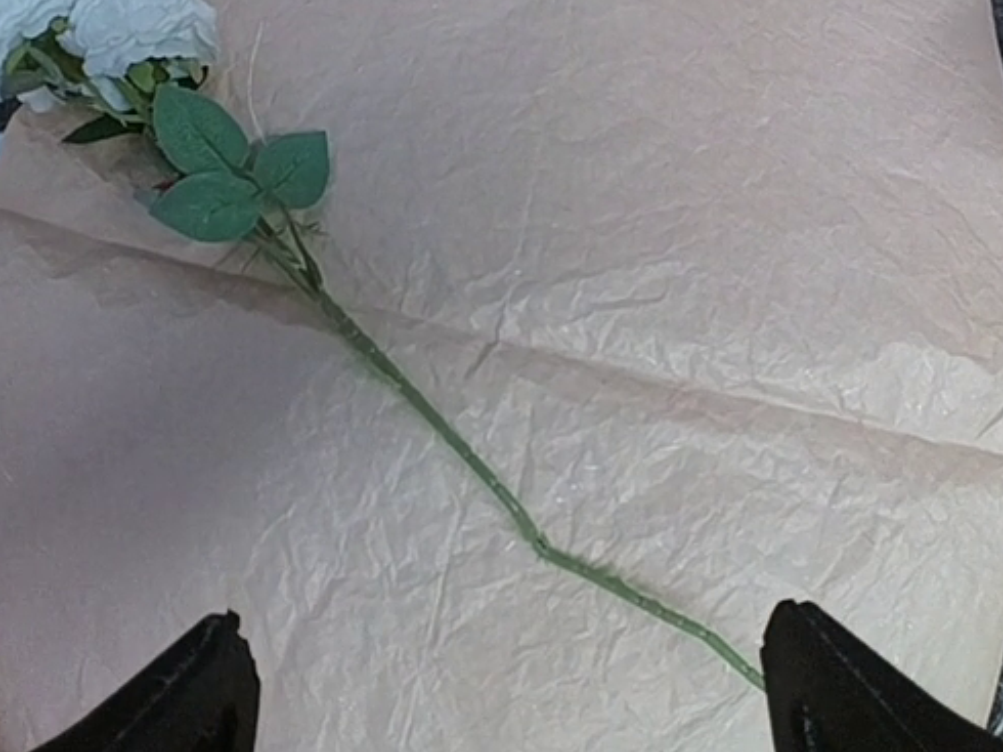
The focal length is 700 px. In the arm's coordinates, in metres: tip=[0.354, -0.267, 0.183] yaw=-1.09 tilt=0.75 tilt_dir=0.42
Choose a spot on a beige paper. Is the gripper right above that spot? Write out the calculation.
Beige paper: pixel (674, 207)
Going straight down, the gripper lands at: (487, 569)
Gap right in the picture ≈ 0.083 m
Gap up in the picture ≈ 0.145 m
Picture right, in the arm's axes = (cos(yaw), sin(yaw)) = (cos(-1.09), sin(-1.09)) = (0.462, -0.887)
Picture up, in the arm's axes = (-sin(yaw), cos(yaw)) = (0.887, 0.462)
Move = gap right * picture right + gap up * picture up = 0.083 * (0.462, -0.887) + 0.145 * (0.887, 0.462) = (0.167, -0.007) m
Goal = tip + move = (0.354, -0.267) + (0.167, -0.007) = (0.521, -0.274) m
Distance to move = sqrt(0.167^2 + (-0.007)^2) = 0.167 m
Lined up (within 0.02 m)? 0.167 >= 0.02, so no
